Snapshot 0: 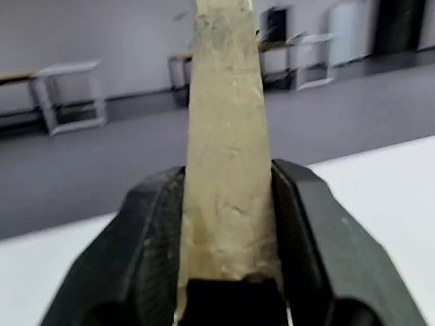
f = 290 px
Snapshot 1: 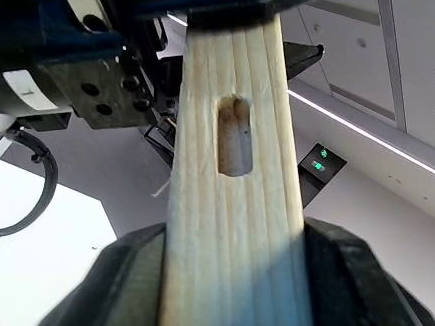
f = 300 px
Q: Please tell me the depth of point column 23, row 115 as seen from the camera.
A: 6.8 inches
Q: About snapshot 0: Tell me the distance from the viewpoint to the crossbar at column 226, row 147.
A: 3.6 inches
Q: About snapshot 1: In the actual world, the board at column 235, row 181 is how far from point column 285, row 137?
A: 0.9 inches
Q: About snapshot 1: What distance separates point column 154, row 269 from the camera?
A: 3.1 inches
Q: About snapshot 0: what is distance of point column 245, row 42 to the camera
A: 4.6 inches
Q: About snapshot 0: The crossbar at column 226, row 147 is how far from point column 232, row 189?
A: 0.6 inches
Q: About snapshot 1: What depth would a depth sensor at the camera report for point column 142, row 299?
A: 2.8 inches
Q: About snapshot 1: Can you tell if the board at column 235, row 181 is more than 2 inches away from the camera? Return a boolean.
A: true
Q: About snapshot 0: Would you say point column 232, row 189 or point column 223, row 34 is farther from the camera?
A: point column 223, row 34
